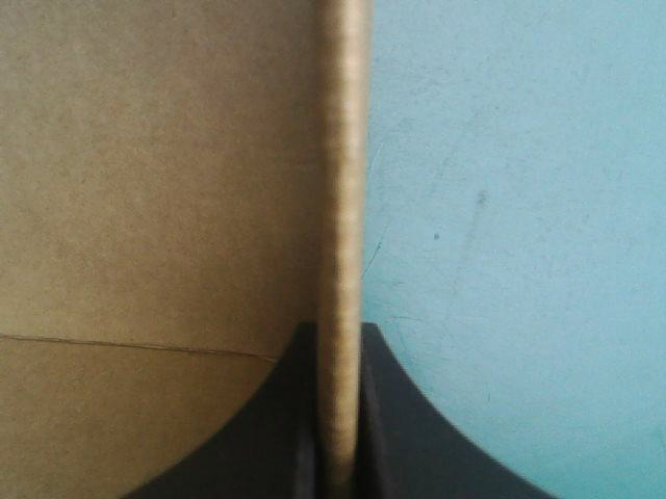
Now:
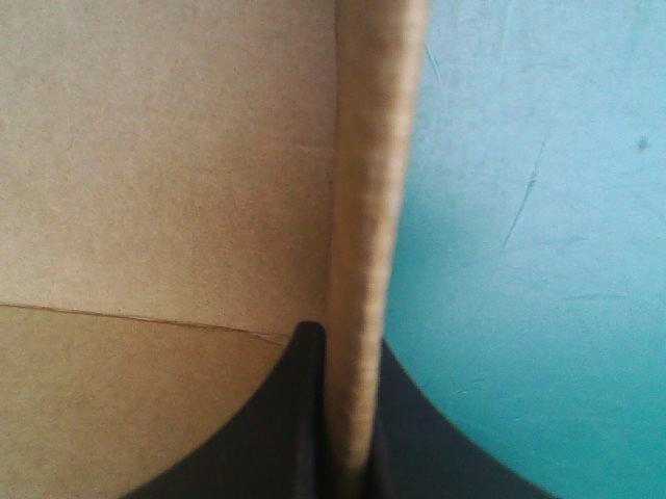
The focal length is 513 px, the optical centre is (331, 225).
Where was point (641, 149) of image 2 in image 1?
[436, 238]
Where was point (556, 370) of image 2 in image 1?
hidden
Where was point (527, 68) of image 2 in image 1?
[381, 187]
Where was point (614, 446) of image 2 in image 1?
hidden
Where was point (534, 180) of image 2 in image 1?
[379, 246]
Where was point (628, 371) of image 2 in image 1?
[422, 367]
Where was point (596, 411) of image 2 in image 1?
hidden
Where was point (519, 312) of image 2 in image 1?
[364, 321]
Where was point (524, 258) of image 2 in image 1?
[370, 289]
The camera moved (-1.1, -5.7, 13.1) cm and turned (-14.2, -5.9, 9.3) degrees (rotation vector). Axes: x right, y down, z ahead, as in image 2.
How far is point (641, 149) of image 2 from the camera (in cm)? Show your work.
In image 1: (436, 238)
Lens distortion: small
Without the rotation = (436, 238) rotated by (14.2, 5.9, -9.3) degrees = (487, 85)
Shift in x = 487 − 641 = -154 px
Pixels from centre = 487 − 331 = 156 px
Depth = (focal length × move right − pixels from centre × move ahead) / shift = (513 × (-1.1) − 156 × 13.1) / (-154) = (-564.3 − 2043.6) / (-154) = -2607.9 / (-154) = 16.9 cm
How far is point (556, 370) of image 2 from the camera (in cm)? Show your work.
In image 1: hidden, so can't triangulate
Depth ≈ 18.9 cm
